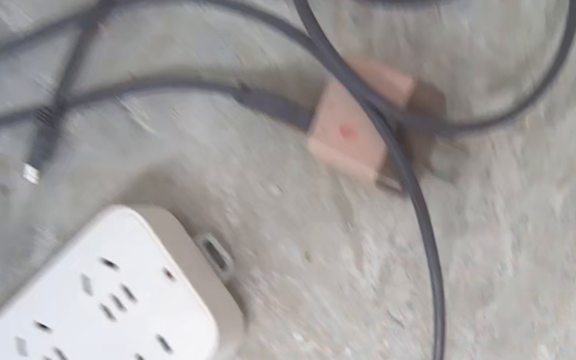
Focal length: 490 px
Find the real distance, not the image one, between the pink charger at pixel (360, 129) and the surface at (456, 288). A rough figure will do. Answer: 8 cm
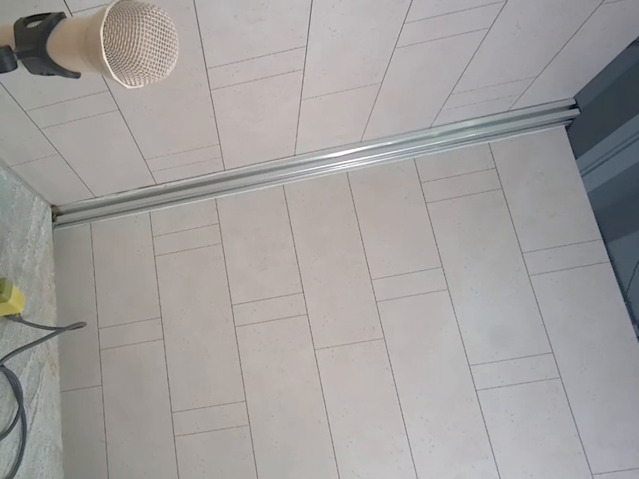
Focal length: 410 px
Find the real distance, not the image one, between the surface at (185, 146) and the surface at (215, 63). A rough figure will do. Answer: 17 cm
